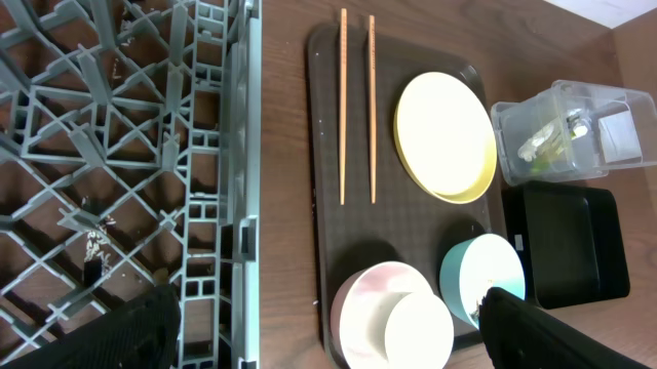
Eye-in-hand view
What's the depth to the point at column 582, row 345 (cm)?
~6.2 centimeters

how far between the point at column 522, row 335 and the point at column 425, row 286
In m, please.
~0.296 meters

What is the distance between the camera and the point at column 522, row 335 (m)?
~0.075 meters

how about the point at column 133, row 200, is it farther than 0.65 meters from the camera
no

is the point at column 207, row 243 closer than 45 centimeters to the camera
yes

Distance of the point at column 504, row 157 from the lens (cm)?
~52.6 centimeters

